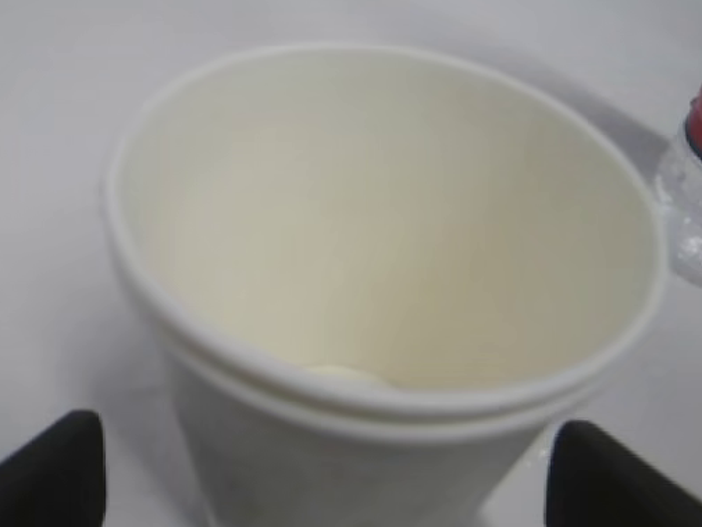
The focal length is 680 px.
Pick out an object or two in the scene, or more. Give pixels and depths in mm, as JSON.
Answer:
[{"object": "paper cup", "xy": [384, 334], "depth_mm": 147}]

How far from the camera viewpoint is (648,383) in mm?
175

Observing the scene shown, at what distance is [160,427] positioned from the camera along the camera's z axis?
152 millimetres

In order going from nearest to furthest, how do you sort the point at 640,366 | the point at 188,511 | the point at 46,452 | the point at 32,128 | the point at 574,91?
the point at 46,452 → the point at 188,511 → the point at 640,366 → the point at 32,128 → the point at 574,91

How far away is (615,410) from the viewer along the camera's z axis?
16.7 centimetres

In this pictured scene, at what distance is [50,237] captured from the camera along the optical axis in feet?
0.631

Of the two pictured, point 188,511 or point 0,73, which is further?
point 0,73

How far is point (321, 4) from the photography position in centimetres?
32.6

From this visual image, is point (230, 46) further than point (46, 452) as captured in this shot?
Yes

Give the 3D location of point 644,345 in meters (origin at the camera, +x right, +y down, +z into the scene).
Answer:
(0.077, 0.022, 0.184)

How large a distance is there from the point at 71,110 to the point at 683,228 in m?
0.202

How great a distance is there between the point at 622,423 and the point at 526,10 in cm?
23.7

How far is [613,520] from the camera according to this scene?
0.323 ft

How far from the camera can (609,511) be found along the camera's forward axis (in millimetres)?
100

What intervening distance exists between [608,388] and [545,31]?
8.09 inches

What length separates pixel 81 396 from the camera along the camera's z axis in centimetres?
15.5

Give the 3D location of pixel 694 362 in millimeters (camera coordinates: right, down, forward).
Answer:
(88, 25, 182)
